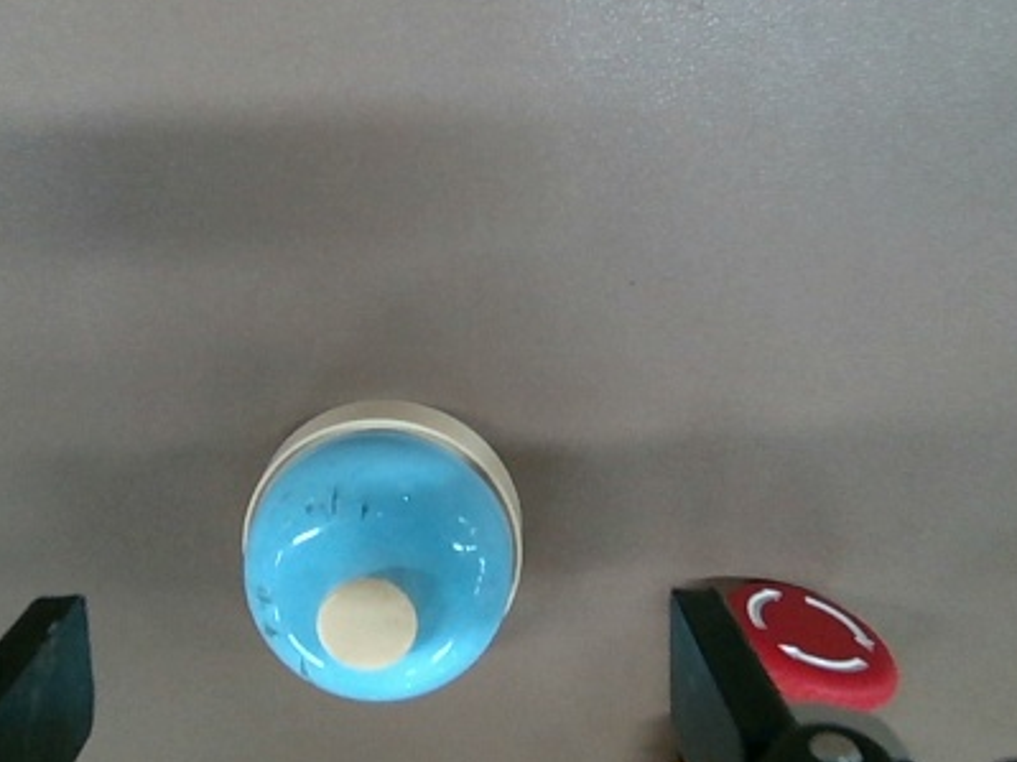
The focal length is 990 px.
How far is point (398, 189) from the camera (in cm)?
22.2
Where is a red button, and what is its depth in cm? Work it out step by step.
Position in the image: (822, 653)
Edges: (775, 582), (860, 709)
Apparent size = √((860 − 775)² + (709 − 582)²) = 153 px
Physical size ≈ 3.3 cm
Depth = focal length × physical size ÷ apparent size = 990 × 3.3 ÷ 153 = 21.4 cm
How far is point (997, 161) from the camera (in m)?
0.215
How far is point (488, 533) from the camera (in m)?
0.204
